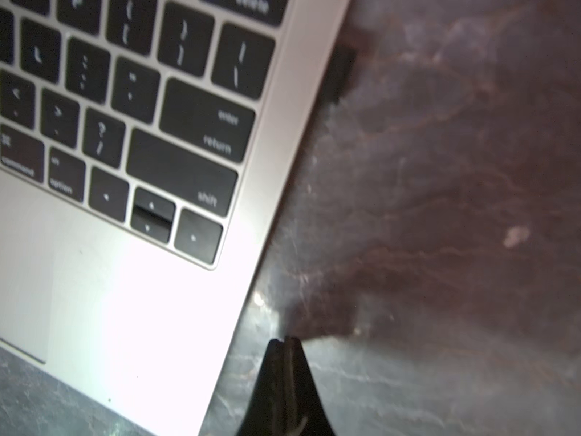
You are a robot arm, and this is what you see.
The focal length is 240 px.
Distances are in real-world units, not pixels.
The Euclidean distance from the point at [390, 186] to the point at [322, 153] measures 1.0 in.
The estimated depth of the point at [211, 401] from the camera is 4.7 in.
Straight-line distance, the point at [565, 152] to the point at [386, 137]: 1.9 in.
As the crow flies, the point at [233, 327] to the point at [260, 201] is 2.1 in.
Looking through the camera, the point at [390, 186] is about 3.2 in away.
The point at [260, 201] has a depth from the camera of 3.4 in.
